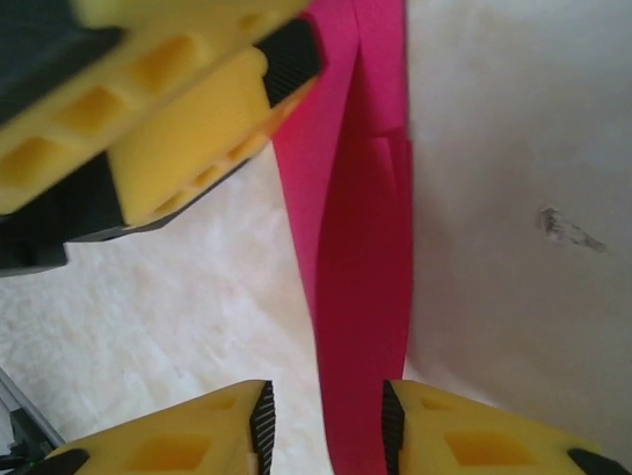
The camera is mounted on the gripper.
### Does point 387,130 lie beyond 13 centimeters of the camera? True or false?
False.

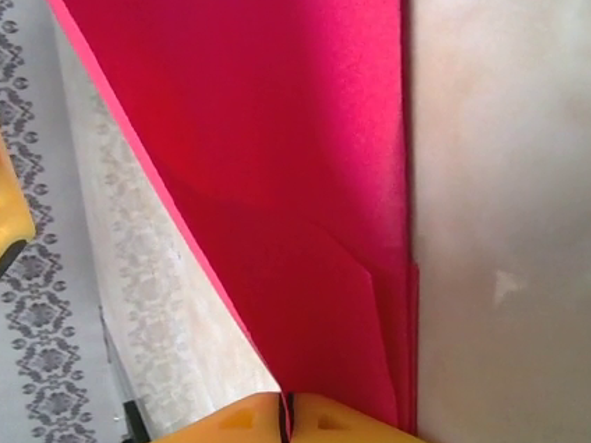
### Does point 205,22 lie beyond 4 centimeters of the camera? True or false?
True.

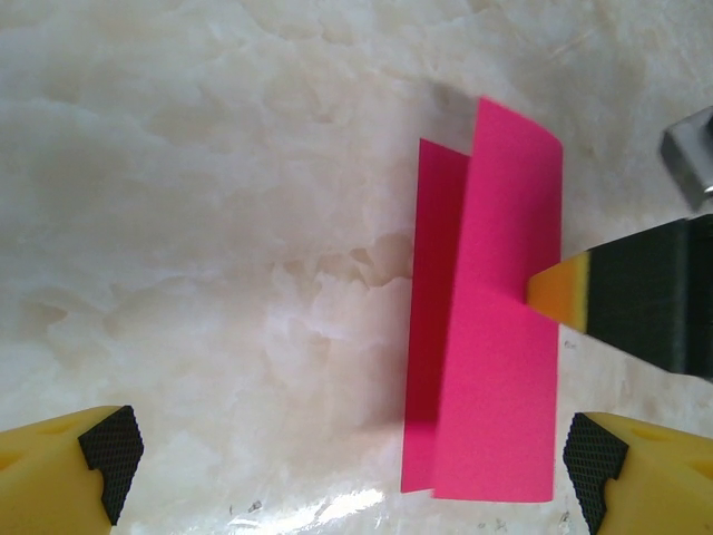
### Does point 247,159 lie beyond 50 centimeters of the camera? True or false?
False.

